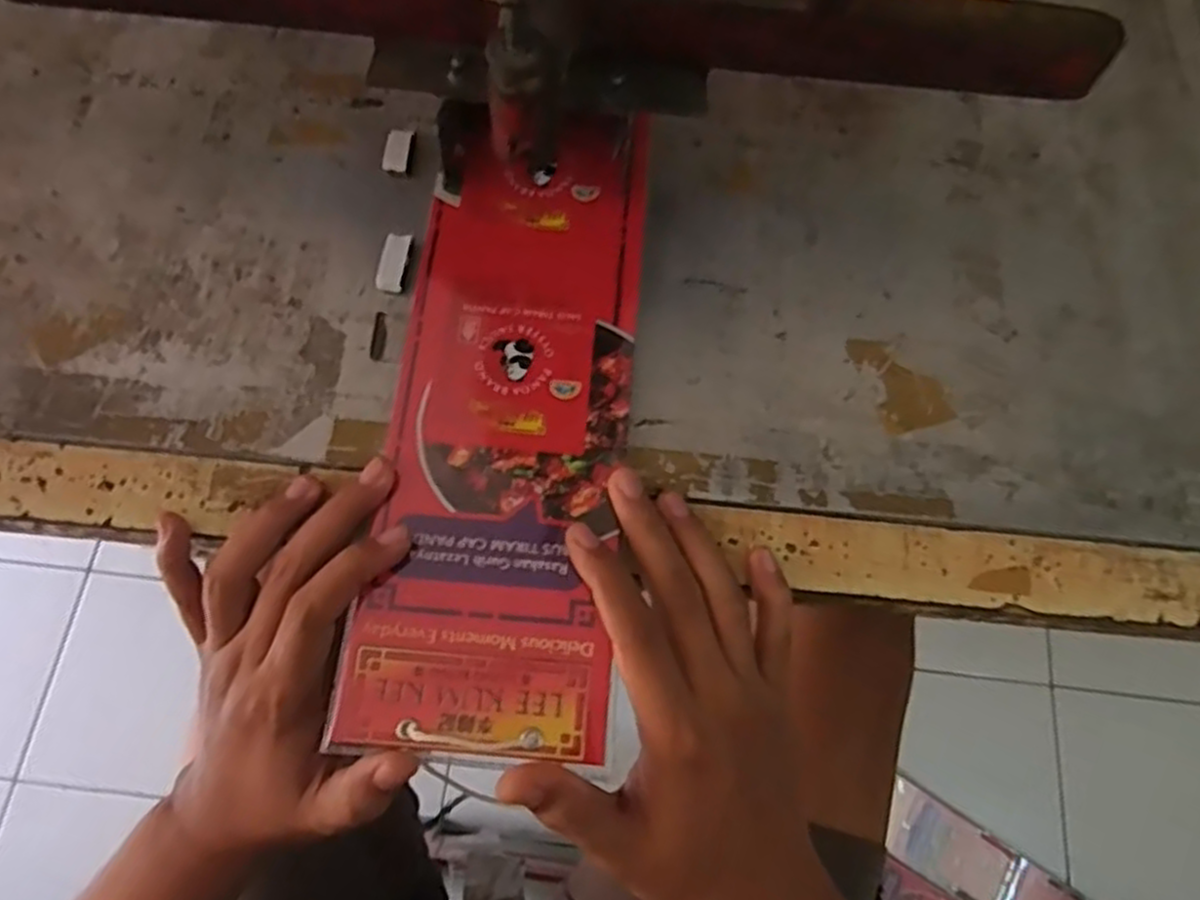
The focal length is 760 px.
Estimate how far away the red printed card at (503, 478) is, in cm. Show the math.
Endpoints: (483, 113), (434, 754)
Physical size ~ 28.8 cm
Size in the image = sqrt((483 - 434)**2 + (754 - 113)**2) = 643 px
Distance = focal length * physical size / size in the image = 760 * 28.8 / 643 = 34.0 cm
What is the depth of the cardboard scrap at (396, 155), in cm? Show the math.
Endpoints: (402, 130), (393, 175)
Physical size ~ 2.3 cm
Size in the image = sqrt((402 - 393)**2 + (175 - 130)**2) = 46 px
Distance = focal length * physical size / size in the image = 760 * 2.3 / 46 = 38.0 cm
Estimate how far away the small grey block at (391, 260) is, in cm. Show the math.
Endpoints: (399, 234), (387, 293)
Physical size ~ 2.9 cm
Size in the image = sqrt((399 - 387)**2 + (293 - 234)**2) = 60 px
Distance = focal length * physical size / size in the image = 760 * 2.9 / 60 = 36.7 cm
